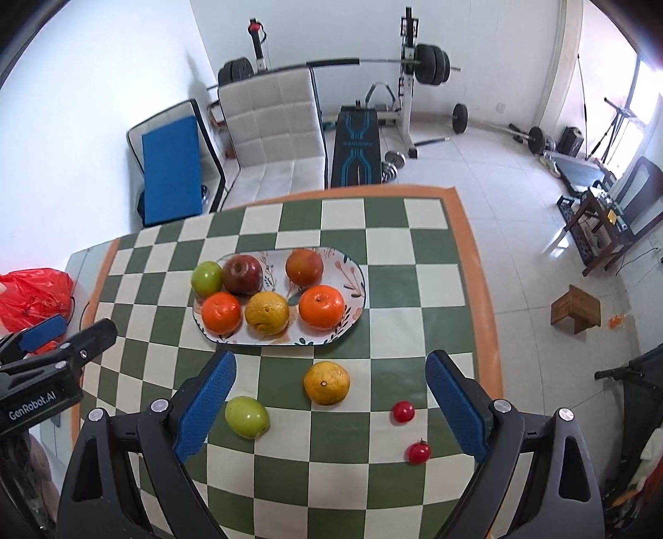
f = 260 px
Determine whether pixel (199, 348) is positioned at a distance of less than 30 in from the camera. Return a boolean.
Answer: True
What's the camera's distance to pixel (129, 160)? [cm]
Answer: I'd estimate 82.6 cm.
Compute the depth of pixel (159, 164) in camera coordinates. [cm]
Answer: It's about 82.4 cm away.
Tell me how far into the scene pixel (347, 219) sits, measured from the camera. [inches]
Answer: Close to 18.0 in.
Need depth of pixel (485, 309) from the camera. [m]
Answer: About 0.350 m from the camera.
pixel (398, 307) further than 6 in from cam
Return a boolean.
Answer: True
